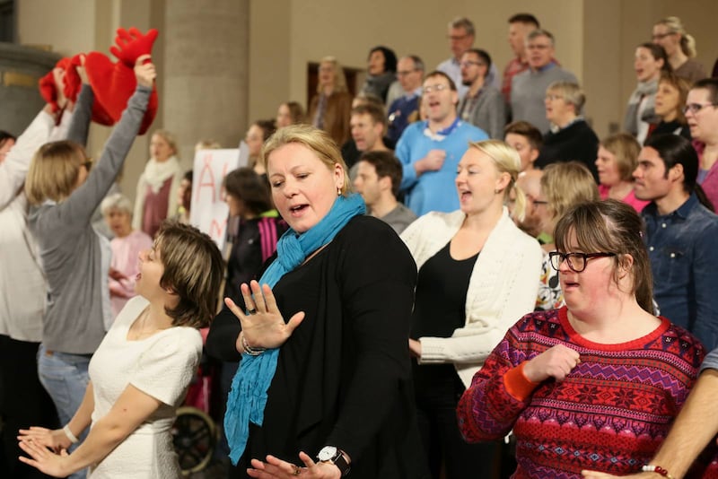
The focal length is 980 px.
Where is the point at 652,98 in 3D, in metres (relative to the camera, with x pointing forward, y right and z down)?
(7.16, 2.15, -1.04)

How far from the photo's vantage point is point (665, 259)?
410 centimetres

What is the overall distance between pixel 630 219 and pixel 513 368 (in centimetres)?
47

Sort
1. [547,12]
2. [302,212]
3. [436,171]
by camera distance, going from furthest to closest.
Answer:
[547,12]
[436,171]
[302,212]

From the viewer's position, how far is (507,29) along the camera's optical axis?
43.8 ft

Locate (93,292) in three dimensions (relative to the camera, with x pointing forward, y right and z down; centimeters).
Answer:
(431, -117, 24)

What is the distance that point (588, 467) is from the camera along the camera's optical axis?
231 centimetres

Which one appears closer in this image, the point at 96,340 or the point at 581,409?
the point at 581,409

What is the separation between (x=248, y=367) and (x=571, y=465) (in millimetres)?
862

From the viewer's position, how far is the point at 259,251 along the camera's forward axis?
568cm

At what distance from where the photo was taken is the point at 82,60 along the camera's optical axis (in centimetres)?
501

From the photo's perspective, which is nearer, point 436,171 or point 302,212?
point 302,212

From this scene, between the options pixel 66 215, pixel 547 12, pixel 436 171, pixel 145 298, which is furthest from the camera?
pixel 547 12

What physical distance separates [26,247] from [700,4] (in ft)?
31.8

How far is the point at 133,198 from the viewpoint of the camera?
38.9 feet

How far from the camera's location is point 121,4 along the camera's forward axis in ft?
38.4

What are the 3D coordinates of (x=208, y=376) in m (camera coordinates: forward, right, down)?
(6.16, -0.95, 0.86)

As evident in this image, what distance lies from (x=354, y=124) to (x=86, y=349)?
2925mm

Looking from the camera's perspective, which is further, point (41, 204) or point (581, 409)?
point (41, 204)

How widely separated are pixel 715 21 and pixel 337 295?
422 inches

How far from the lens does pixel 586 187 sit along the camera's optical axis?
15.0ft

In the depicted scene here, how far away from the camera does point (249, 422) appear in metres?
2.56

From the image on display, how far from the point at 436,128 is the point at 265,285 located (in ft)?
12.7
